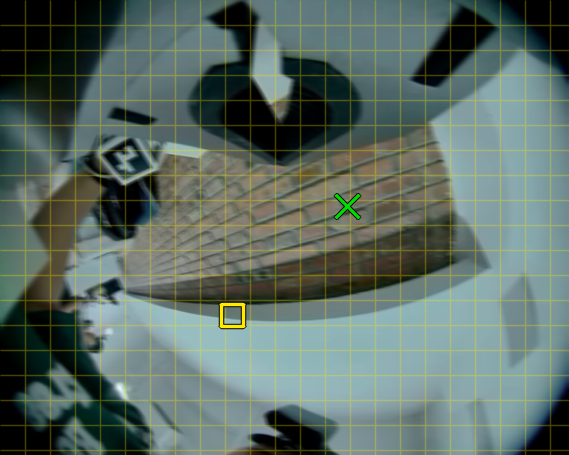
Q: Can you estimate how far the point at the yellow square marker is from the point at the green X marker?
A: 60.3 cm
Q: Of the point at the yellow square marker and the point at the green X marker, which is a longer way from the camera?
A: The point at the yellow square marker is the farther one.
